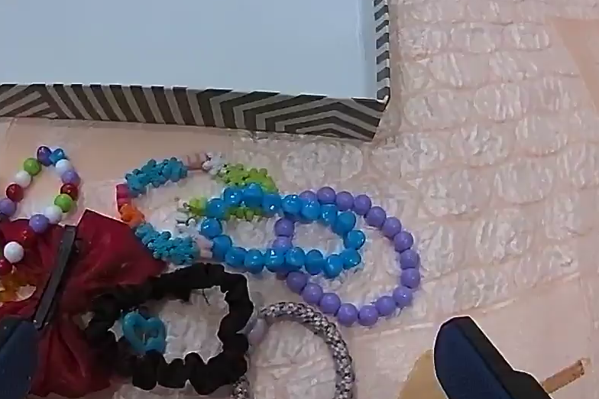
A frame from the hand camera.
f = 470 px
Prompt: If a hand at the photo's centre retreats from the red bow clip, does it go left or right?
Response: Right

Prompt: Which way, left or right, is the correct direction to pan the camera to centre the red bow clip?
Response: Left

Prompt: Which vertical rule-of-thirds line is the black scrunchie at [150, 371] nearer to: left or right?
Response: Left

